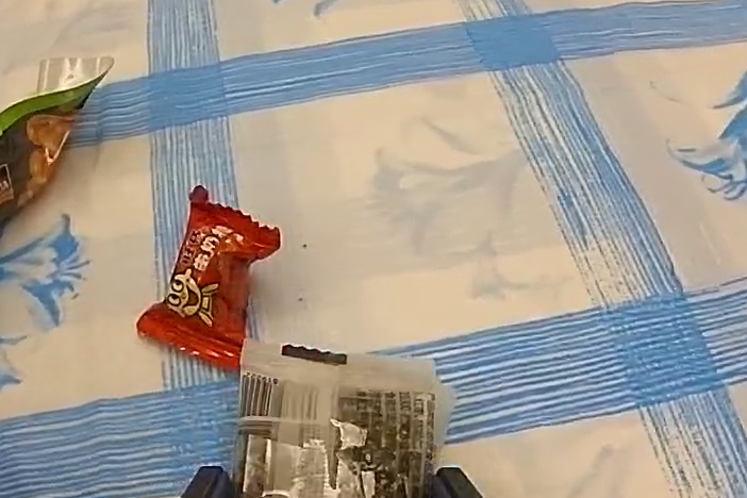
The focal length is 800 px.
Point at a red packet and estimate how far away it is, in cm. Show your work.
Location: (199, 316)
Endpoints: (184, 351), (242, 213)
Size in the image = √((242 − 184)² + (351 − 213)²) = 150 px
Physical size ≈ 3.7 cm
Depth = focal length × physical size / size in the image = 800 × 3.7 / 150 = 19.7 cm
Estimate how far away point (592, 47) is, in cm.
25.4
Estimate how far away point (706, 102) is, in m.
0.236
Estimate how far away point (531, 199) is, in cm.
21.8
